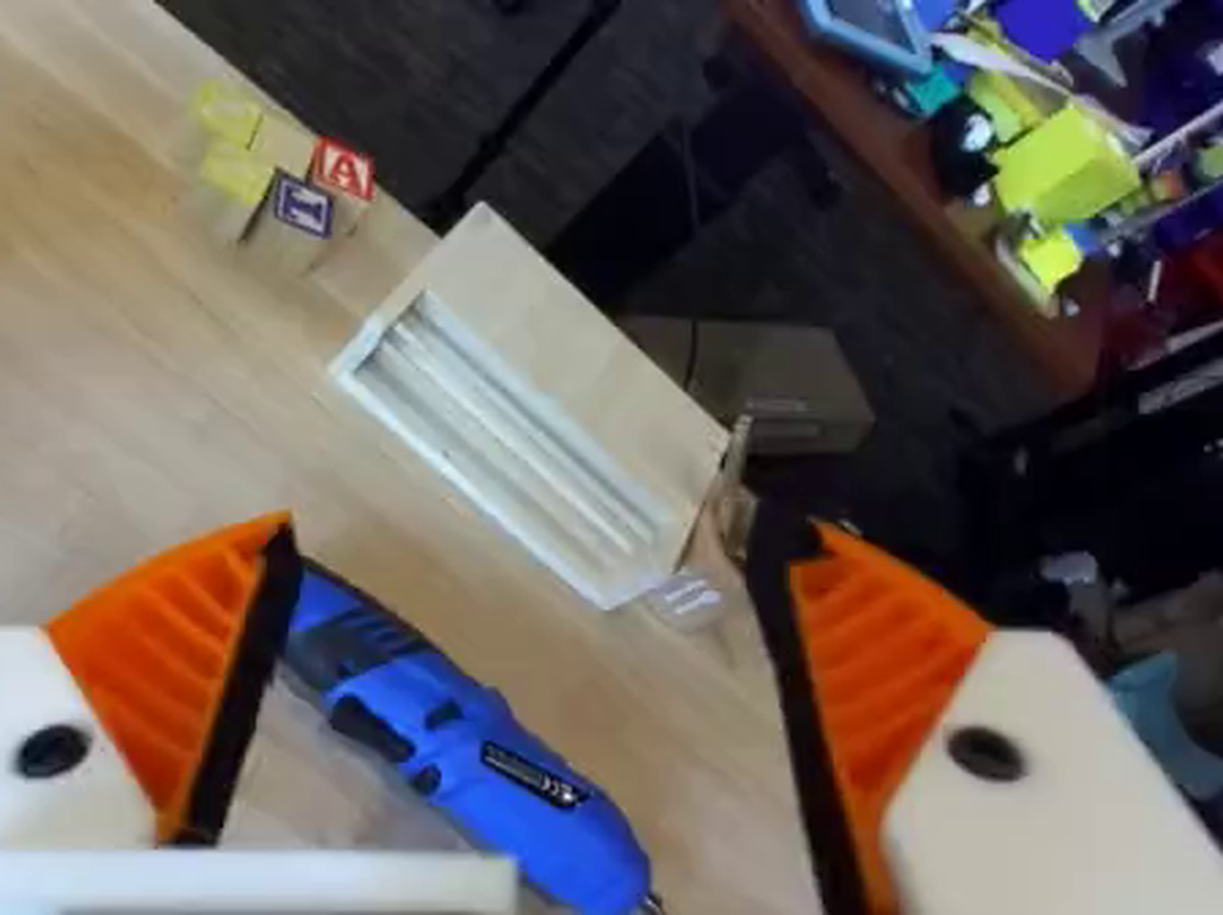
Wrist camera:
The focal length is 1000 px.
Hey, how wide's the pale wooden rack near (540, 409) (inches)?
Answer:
4.8 in.
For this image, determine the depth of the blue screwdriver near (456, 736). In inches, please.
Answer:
15.0 in.
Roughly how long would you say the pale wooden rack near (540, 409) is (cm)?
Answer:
18.5 cm.
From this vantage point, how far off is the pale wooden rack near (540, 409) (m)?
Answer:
0.477 m.
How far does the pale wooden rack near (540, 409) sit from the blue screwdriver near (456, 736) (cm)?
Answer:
16.6 cm.
